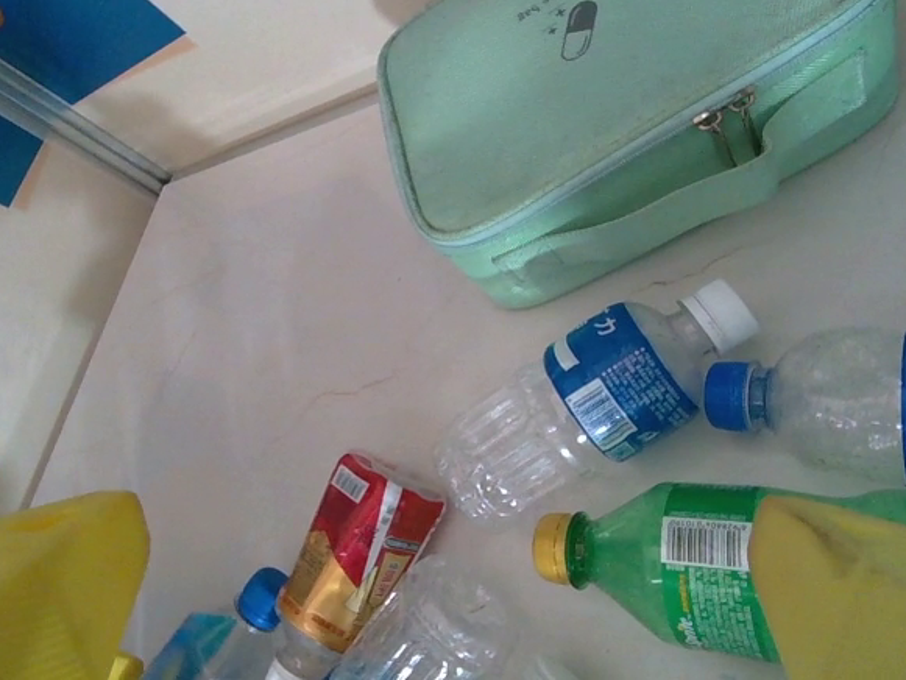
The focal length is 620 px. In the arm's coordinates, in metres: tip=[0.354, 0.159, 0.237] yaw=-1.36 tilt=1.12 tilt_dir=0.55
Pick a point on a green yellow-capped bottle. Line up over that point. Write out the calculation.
Green yellow-capped bottle: pixel (661, 571)
Where the gripper would land: (710, 610)
Offset right in the image ≈ -0.014 m
Offset up in the image ≈ 0.014 m
Image right, in the arm's axes = (cos(yaw), sin(yaw)) = (cos(-1.36), sin(-1.36)) = (0.209, -0.978)
Image up, in the arm's axes = (-sin(yaw), cos(yaw)) = (0.978, 0.209)
Move = offset right × image right + offset up × image up = -0.014 × (0.209, -0.978) + 0.014 × (0.978, 0.209) = (0.011, 0.017) m
Target = tip + move = (0.354, 0.159) + (0.011, 0.017) = (0.365, 0.176) m
Length of the move = √(0.011² + 0.017²) = 0.02025 m
Already lined up (within 0.02 m)? 0.02025 ≥ 0.02, so no
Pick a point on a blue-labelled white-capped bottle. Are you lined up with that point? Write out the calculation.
Blue-labelled white-capped bottle: pixel (607, 392)
Where the gripper would land: (710, 610)
Offset right in the image ≈ -0.025 m
Offset up in the image ≈ 0.087 m
Image right, in the arm's axes = (cos(yaw), sin(yaw)) = (cos(-1.36), sin(-1.36)) = (0.209, -0.978)
Image up, in the arm's axes = (-sin(yaw), cos(yaw)) = (0.978, 0.209)
Move = offset right × image right + offset up × image up = -0.025 × (0.209, -0.978) + 0.087 × (0.978, 0.209) = (0.080, 0.043) m
Target = tip + move = (0.354, 0.159) + (0.080, 0.043) = (0.434, 0.202) m
Length of the move = √(0.080² + 0.043²) = 0.091 m
Lined up (within 0.02 m)? 0.091 ≥ 0.02, so no
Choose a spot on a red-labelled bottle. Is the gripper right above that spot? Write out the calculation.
Red-labelled bottle: pixel (357, 548)
Where the gripper would land: (710, 610)
Offset right in the image ≈ -0.167 m
Offset up in the image ≈ 0.036 m
Image right, in the arm's axes = (cos(yaw), sin(yaw)) = (cos(-1.36), sin(-1.36)) = (0.209, -0.978)
Image up, in the arm's axes = (-sin(yaw), cos(yaw)) = (0.978, 0.209)
Move = offset right × image right + offset up × image up = -0.167 × (0.209, -0.978) + 0.036 × (0.978, 0.209) = (0.000, 0.171) m
Target = tip + move = (0.354, 0.159) + (0.000, 0.171) = (0.354, 0.330) m
Length of the move = √(0.000² + 0.171²) = 0.171 m
Lined up (within 0.02 m)? 0.171 ≥ 0.02, so no
